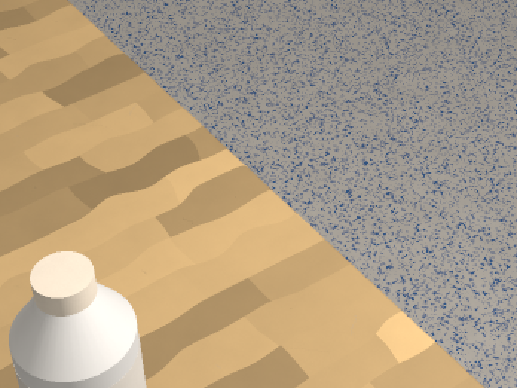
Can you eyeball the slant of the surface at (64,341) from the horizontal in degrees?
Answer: 55
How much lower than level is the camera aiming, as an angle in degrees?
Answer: 43
